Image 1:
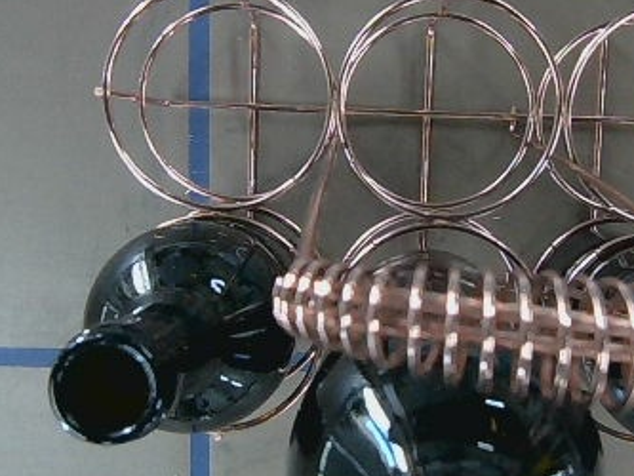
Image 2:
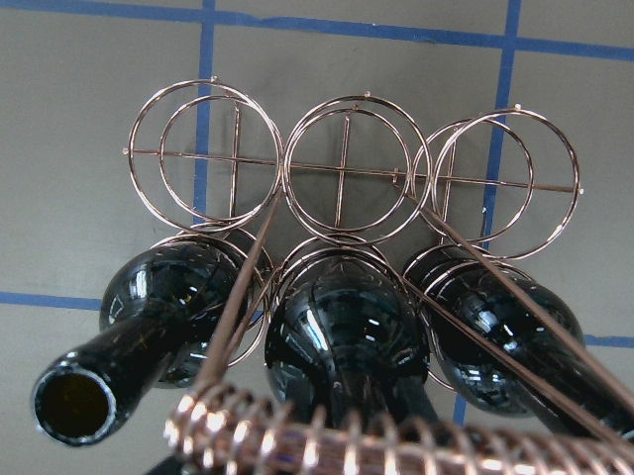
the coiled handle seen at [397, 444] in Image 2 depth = 95 mm
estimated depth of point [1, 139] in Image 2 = 366 mm
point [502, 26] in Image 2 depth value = 356 mm
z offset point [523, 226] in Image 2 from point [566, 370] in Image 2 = 204 mm
